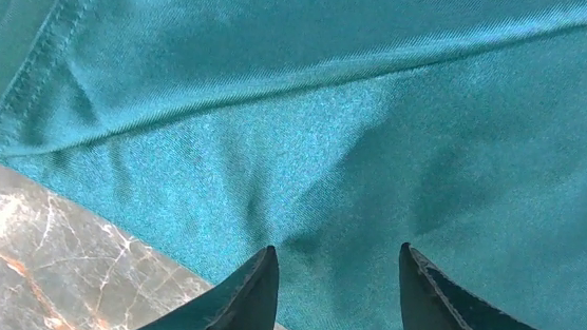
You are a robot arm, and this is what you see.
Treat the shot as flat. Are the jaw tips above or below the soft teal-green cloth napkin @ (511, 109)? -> The jaw tips appear below the soft teal-green cloth napkin @ (511, 109) in the shot.
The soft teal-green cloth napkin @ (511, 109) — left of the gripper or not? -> no
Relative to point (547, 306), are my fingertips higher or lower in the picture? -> The fingertips are higher in the picture.
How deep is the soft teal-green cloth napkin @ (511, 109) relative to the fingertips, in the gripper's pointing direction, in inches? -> For the fingertips to be even with the soft teal-green cloth napkin @ (511, 109), the arm must advance 1.4 in.
